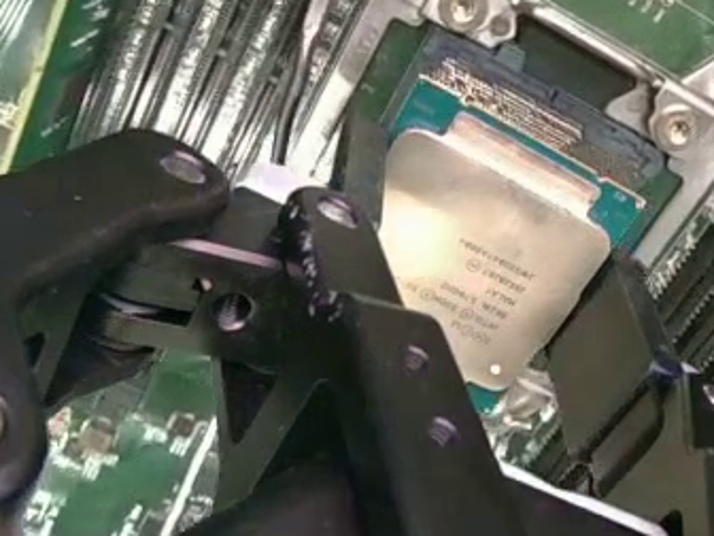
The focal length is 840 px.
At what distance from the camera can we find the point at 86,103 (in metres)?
0.165

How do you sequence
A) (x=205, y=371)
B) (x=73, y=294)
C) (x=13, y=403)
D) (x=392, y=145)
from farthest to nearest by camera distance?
(x=205, y=371)
(x=392, y=145)
(x=73, y=294)
(x=13, y=403)

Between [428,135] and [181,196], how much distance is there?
0.049 m

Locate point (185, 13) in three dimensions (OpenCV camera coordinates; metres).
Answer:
(-0.031, -0.046, 0.155)

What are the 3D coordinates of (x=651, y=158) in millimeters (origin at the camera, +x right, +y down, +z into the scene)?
(57, -21, 160)

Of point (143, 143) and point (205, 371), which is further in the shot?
point (205, 371)

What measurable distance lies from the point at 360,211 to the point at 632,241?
0.080 meters

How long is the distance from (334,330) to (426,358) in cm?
1.0

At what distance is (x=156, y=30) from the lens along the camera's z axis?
157mm

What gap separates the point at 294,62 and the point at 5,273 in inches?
3.61

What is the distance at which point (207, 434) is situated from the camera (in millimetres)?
203

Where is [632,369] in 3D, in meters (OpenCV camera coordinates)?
(0.042, 0.015, 0.126)

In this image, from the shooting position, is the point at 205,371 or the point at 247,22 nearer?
the point at 247,22

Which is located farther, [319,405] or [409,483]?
[319,405]

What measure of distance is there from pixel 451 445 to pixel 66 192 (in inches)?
1.93

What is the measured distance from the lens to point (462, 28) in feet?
0.488

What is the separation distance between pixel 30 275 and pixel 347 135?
69mm

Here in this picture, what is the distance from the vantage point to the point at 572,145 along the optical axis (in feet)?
0.525

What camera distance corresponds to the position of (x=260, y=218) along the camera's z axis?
0.373 ft

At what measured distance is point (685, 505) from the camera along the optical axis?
9.3 cm

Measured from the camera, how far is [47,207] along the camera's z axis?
0.089 m

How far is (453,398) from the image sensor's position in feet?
0.273

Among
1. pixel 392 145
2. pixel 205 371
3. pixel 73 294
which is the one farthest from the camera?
pixel 205 371
